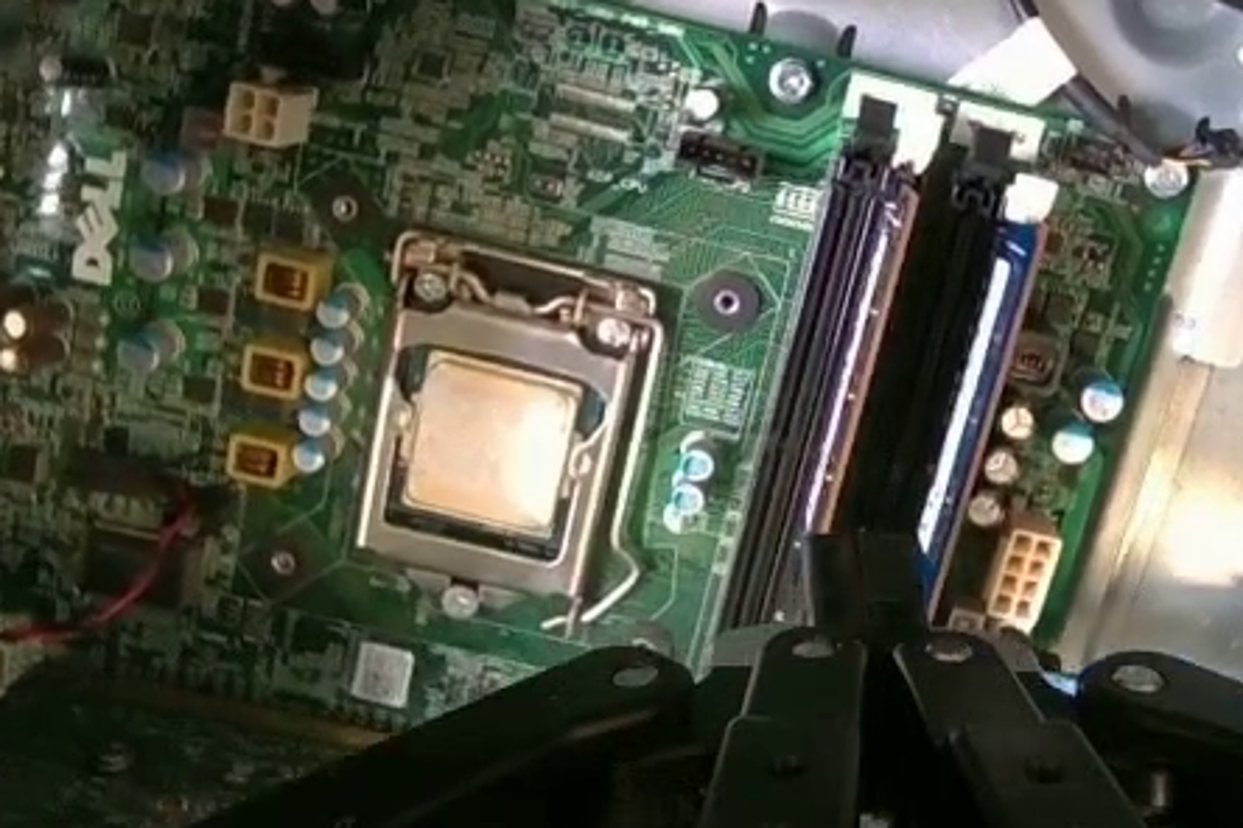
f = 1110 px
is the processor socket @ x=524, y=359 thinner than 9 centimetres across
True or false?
True.
